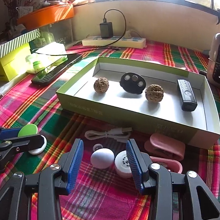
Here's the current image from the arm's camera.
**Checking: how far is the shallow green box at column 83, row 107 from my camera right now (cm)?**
about 17.9cm

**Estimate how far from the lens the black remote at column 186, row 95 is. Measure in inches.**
about 7.1in

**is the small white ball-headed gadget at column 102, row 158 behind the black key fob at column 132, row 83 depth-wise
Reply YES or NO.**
NO

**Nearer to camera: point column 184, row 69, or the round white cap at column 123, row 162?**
the round white cap at column 123, row 162

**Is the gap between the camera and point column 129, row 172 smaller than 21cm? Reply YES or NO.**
YES

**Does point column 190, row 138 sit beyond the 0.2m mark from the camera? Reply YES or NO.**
NO

